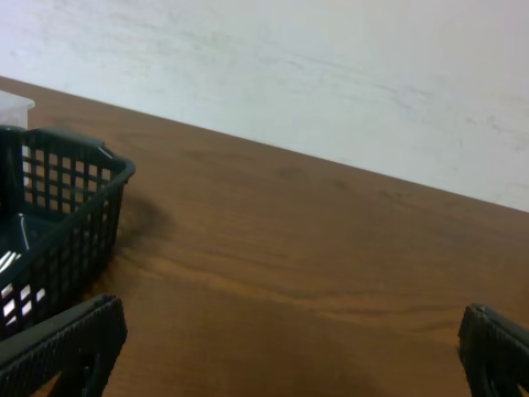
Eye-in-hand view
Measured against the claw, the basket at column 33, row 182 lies left.
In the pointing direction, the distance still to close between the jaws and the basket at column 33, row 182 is 8.7 inches.
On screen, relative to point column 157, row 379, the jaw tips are higher.
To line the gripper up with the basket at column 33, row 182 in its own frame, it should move 9.1 inches left and 1.9 inches down.
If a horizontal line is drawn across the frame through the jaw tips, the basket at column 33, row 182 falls above it.
